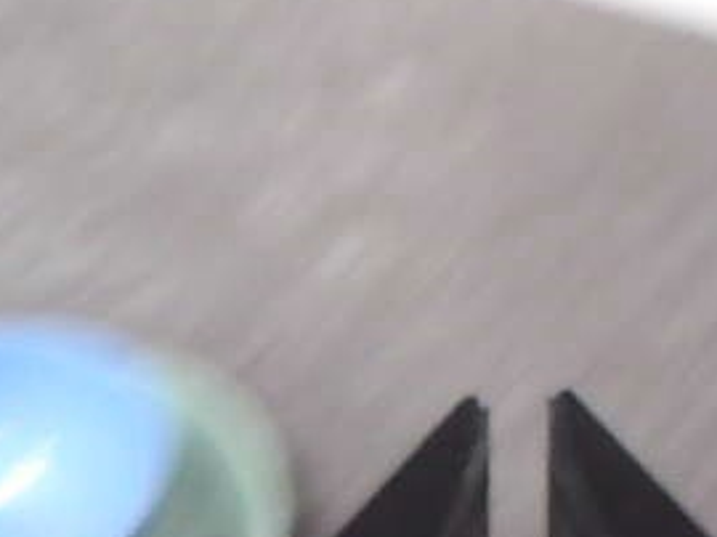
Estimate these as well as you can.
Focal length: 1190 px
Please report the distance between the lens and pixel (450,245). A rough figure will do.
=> Looks like 57 centimetres.
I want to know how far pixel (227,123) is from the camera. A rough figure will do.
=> It's 67 centimetres away.
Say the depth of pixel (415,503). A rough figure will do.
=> Looks like 10 centimetres.
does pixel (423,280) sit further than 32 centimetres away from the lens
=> Yes
